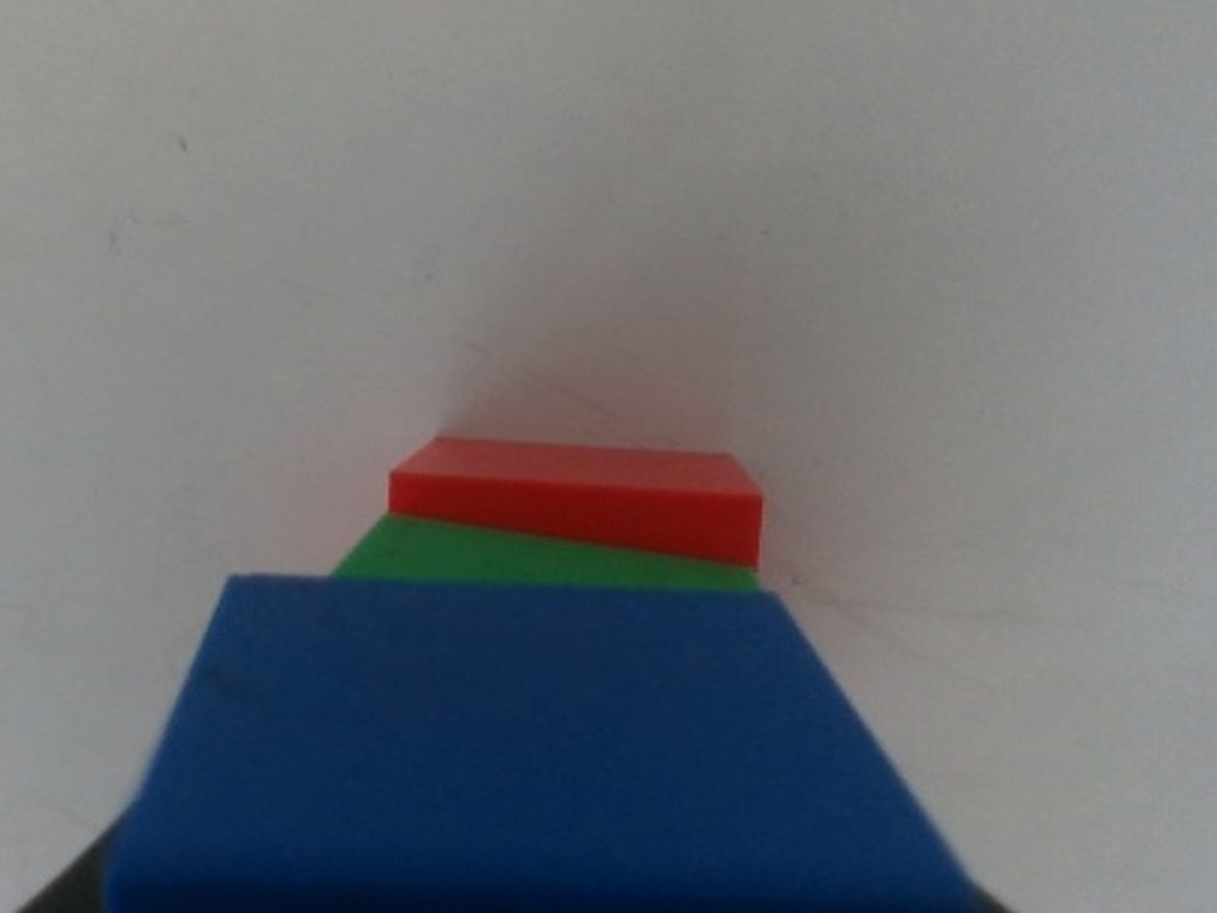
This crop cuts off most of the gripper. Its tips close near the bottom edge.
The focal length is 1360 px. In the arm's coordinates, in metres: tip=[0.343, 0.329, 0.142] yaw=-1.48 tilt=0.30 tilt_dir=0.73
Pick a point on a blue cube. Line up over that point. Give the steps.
Blue cube: pixel (531, 848)
Spot straight below the gripper: (498, 902)
Error right in the picture ~ 0.005 m
Error up in the picture ~ 0.011 m
Picture right, in the arm's axes = (cos(yaw), sin(yaw)) = (cos(-1.48), sin(-1.48)) = (0.091, -0.996)
Picture up, in the arm's axes = (-sin(yaw), cos(yaw)) = (0.996, 0.091)
Move = error right * picture right + error up * picture up = 0.005 * (0.091, -0.996) + 0.011 * (0.996, 0.091) = (0.011, -0.004) m
Goal = tip + move = (0.343, 0.329) + (0.011, -0.004) = (0.354, 0.325) m
Length of the move = sqrt(0.011**2 + (-0.004)**2) = 0.012 m
Lined up already (within 0.02 m)? 0.012 < 0.02, so yes
